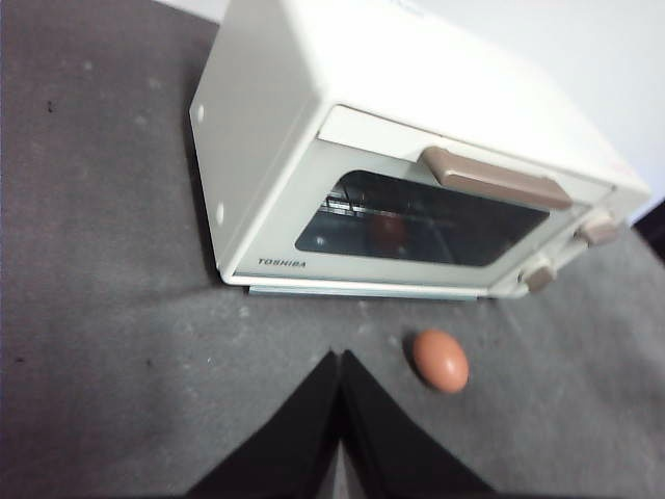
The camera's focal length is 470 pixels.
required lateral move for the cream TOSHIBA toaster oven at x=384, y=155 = right
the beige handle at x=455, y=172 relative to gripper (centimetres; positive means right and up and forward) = (6.9, 1.5, 18.2)
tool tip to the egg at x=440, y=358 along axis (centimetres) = 25.4
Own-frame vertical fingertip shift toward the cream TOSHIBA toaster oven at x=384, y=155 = up
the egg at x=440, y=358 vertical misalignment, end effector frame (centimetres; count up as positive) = -16.6
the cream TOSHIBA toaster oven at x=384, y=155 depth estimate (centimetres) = 29.2
